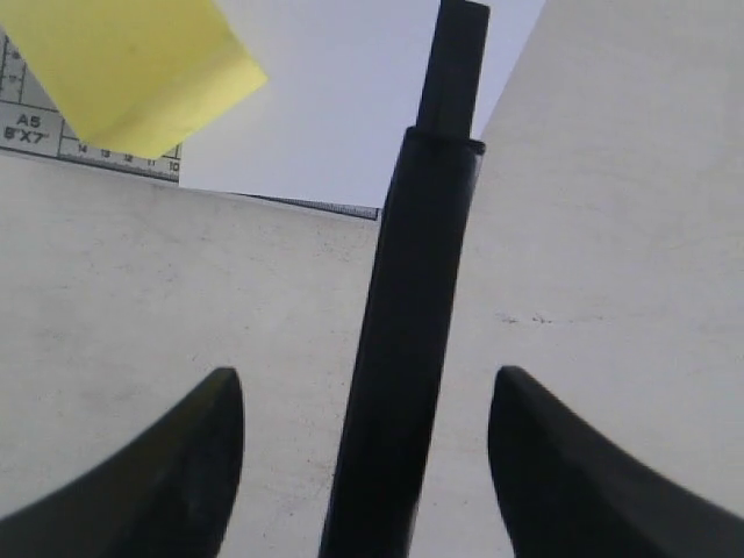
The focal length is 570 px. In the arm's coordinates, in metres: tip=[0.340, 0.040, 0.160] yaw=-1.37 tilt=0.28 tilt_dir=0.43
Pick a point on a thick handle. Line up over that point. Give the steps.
Thick handle: at (413, 327)
Where the gripper would land: (367, 407)
Gap right in the picture ≈ 0.009 m
Gap up in the picture ≈ 0.021 m
Picture right, in the arm's axes = (cos(yaw), sin(yaw)) = (cos(-1.37), sin(-1.37)) = (0.199, -0.980)
Picture up, in the arm's axes = (-sin(yaw), cos(yaw)) = (0.980, 0.199)
Move = gap right × picture right + gap up × picture up = 0.009 × (0.199, -0.980) + 0.021 × (0.980, 0.199) = (0.022, -0.005) m
New position = tip + move = (0.340, 0.040) + (0.022, -0.005) = (0.362, 0.035) m
Distance to move = √(0.022² + (-0.005)²) = 0.023 m
Already lined up (within 0.02 m)? 0.023 ≥ 0.02, so no
